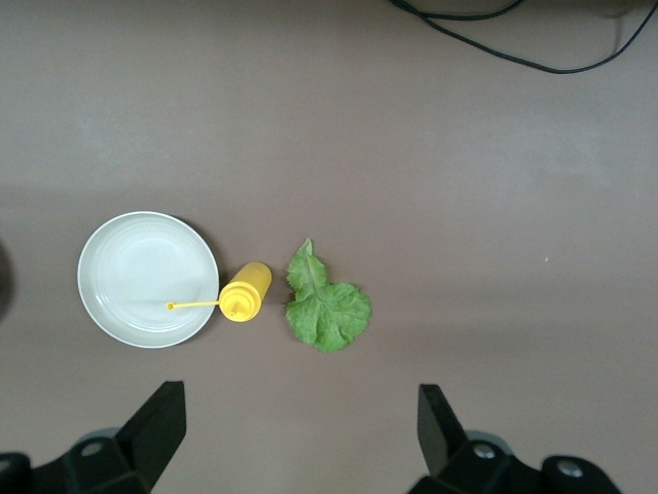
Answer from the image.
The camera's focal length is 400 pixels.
- Tell me whether the point at (160, 149) is closer to the camera than the point at (139, 423). True or false?
- false
- I'd like to know the distance between the point at (607, 99) and the point at (26, 151). Answer in cm. A rough figure will do.
- Around 84 centimetres, point to point.
- Given the point at (434, 450) and the point at (26, 151), return the one closer to the camera.
- The point at (434, 450) is closer to the camera.
- Work out how far the point at (55, 314) is from the camera's viewpoint. Answer in cm. A rough figure will do.
- Roughly 59 centimetres from the viewpoint.
- Let me know the depth of the point at (283, 368). Answer in cm. A rough figure will do.
- The camera is 61 centimetres from the point at (283, 368).
- Looking at this photo, what's the depth of the point at (607, 99)? Answer in cm. A rough figure will do.
- It's roughly 57 centimetres from the lens.
- I need the actual distance from the point at (139, 423) to the point at (160, 149), not the on-screen one. Answer in cm. A rough figure will do.
- I get 52 centimetres.
- If I drew a straight line from the point at (434, 450) to the point at (283, 368), how long would it be? Answer in cm. A rough figure will do.
- About 52 centimetres, straight-line.
